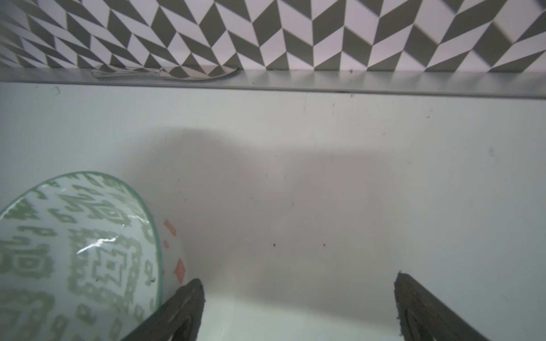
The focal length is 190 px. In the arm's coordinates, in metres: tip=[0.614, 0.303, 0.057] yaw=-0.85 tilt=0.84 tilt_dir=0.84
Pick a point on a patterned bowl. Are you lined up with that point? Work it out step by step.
Patterned bowl: pixel (80, 250)
Going straight down, the gripper lands at: (292, 278)
Offset right in the picture: about -0.148 m
Offset up in the picture: about 0.015 m
Picture right, in the arm's axes = (cos(yaw), sin(yaw)) = (cos(-0.85), sin(-0.85)) = (0.660, -0.751)
Picture up, in the arm's axes = (-sin(yaw), cos(yaw)) = (0.751, 0.660)
Move = offset right * picture right + offset up * picture up = -0.148 * (0.660, -0.751) + 0.015 * (0.751, 0.660) = (-0.086, 0.121) m
Target = tip + move = (0.614, 0.303) + (-0.086, 0.121) = (0.528, 0.424) m
Length of the move = sqrt((-0.086)^2 + 0.121^2) = 0.148 m
Lined up (within 0.02 m)? 0.148 >= 0.02, so no
